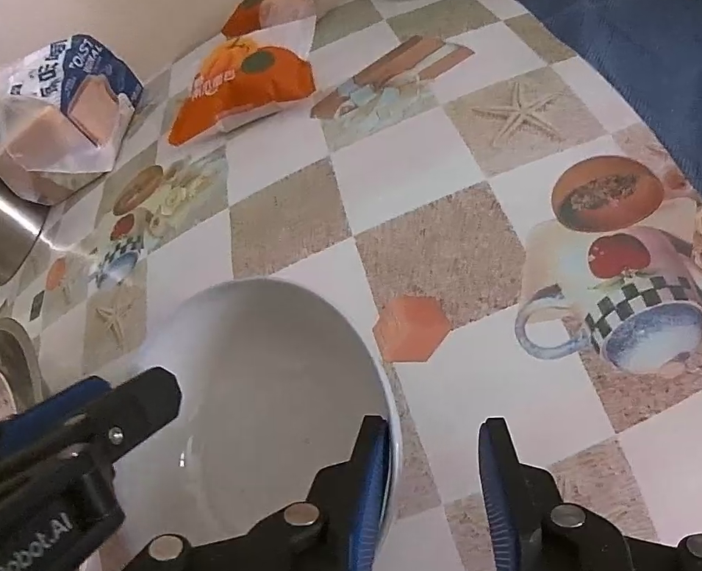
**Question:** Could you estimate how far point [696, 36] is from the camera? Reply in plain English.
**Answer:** Seen from the camera, point [696, 36] lies at a depth of 18.9 centimetres.

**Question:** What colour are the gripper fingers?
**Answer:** Black with blue inner pads

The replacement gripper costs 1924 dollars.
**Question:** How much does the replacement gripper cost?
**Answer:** It costs 1924 dollars.

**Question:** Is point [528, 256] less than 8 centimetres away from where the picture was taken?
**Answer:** nope

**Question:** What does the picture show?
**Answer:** A robot gripper is at the rim of a white bowl on a patterned checkered tablecloth, with packaged items in the background.

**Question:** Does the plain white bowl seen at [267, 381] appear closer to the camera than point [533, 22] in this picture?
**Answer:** yep

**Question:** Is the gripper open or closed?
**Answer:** The gripper is open.

